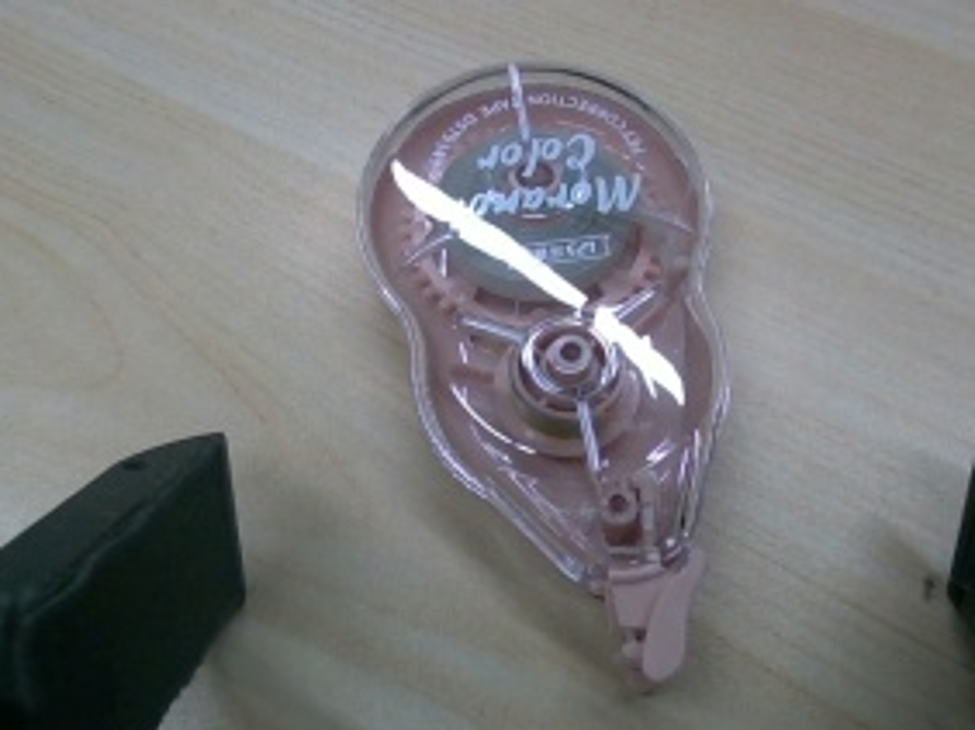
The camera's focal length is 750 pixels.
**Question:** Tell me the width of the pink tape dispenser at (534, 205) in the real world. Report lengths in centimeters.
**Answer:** I'd say 4.1 centimeters.

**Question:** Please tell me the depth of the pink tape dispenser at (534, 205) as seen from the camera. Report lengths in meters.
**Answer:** Maybe 0.106 meters.

